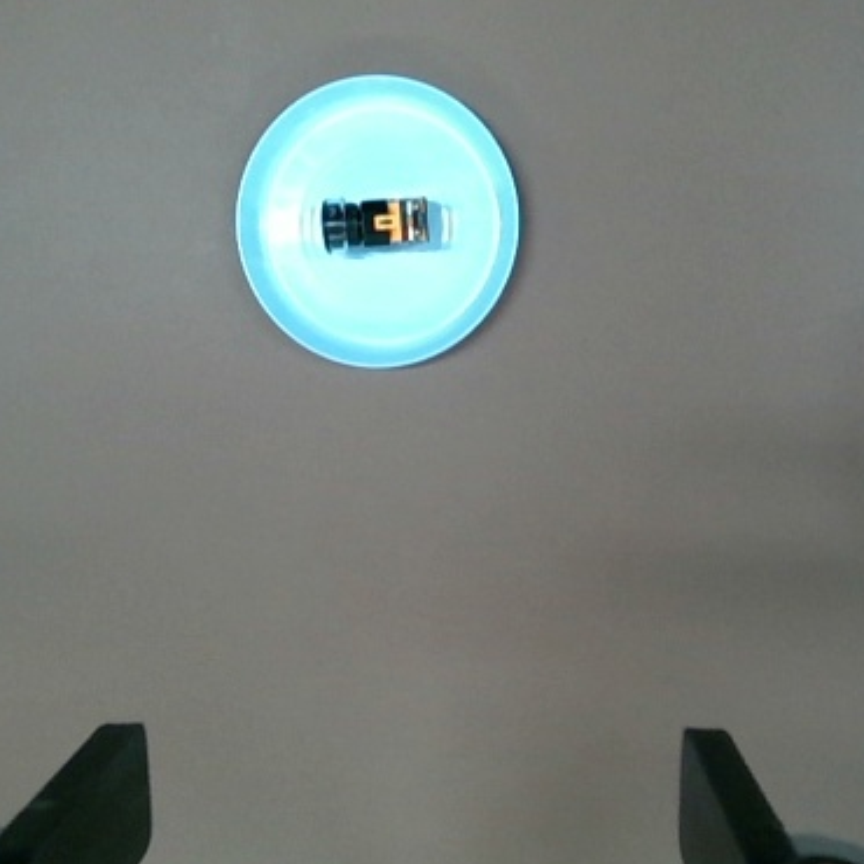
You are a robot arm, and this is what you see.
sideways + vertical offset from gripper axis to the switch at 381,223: 1.8 inches left; 6.3 inches up
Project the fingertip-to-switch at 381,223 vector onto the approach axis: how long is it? 16.1 inches
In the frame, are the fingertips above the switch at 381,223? no
